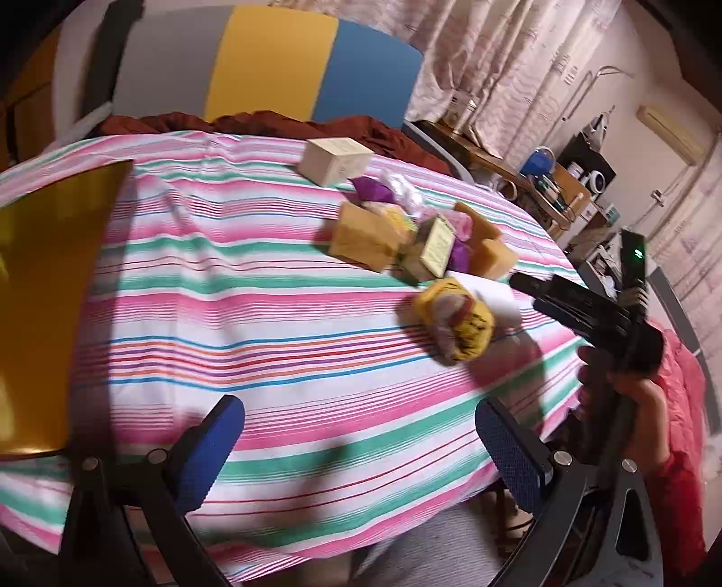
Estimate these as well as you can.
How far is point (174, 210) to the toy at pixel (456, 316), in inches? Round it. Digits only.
11
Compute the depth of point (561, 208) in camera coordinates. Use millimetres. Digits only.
1378
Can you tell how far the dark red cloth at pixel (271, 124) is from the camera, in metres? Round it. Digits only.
0.40
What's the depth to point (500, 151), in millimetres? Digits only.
1263
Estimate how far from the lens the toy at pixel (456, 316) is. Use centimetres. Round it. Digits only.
22
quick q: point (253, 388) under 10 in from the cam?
yes
